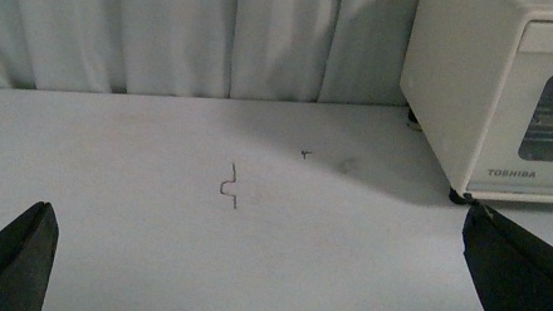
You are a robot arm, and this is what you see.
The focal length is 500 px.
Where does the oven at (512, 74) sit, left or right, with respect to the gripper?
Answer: Right, I think.
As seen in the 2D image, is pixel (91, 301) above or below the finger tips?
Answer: Pixel (91, 301) appears below the finger tips in the 2D image.
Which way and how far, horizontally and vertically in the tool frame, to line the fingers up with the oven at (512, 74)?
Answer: The gripper should go 22.9 cm to the right and 10.5 cm down.
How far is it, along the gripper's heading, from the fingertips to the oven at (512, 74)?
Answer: 26.4 cm along the approach axis.
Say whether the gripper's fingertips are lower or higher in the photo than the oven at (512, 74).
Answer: In the photo, the gripper's fingertips appear lower than the oven at (512, 74).
